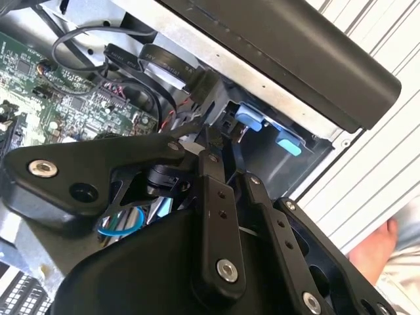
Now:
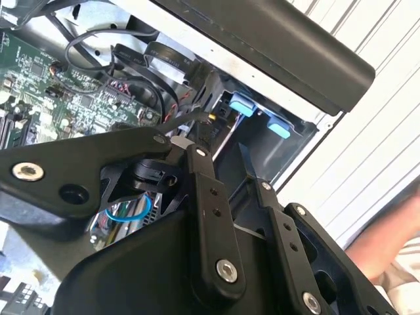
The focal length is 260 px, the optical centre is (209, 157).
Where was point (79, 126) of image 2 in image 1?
[69, 130]
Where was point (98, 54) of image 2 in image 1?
[91, 53]
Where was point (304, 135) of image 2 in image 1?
[315, 151]
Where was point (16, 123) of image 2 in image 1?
[0, 124]
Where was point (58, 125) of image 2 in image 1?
[46, 128]
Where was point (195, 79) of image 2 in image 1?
[199, 91]
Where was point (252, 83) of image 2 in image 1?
[263, 93]
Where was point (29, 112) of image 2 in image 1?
[15, 113]
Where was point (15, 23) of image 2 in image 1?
out of view
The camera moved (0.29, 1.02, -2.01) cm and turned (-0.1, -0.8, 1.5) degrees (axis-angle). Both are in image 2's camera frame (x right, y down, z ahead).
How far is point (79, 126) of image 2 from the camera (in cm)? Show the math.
Match in image 1: (69, 130)
Lens distortion: small
Corrected for the turn = (69, 130) rotated by (0.1, 0.8, -1.5) degrees = (73, 133)
Shift in y = 133 − 126 = 7 px, too small to triangulate
Depth by eye ≈ 31.7 cm
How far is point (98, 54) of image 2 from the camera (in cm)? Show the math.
Match in image 1: (91, 53)
Lens distortion: small
Corrected for the turn = (91, 53) rotated by (0.1, 0.8, -1.5) degrees = (93, 56)
Shift in x = 93 − 98 = -5 px, too small to triangulate
Depth by eye ≈ 29.2 cm
